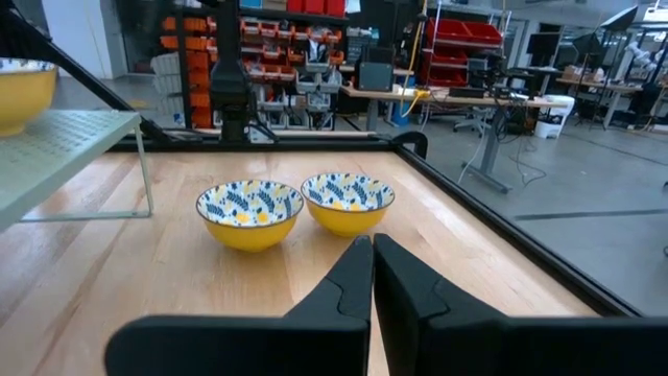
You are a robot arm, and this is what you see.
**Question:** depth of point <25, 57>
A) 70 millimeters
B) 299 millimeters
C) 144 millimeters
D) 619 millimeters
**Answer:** D

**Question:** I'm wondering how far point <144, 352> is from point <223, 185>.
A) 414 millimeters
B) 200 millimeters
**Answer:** A

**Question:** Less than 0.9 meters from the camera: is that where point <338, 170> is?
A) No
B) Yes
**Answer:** B

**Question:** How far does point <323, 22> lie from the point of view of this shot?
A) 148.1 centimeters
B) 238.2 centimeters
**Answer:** B

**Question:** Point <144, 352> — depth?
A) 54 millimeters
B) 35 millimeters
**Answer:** B

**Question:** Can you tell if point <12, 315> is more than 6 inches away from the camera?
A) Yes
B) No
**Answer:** A

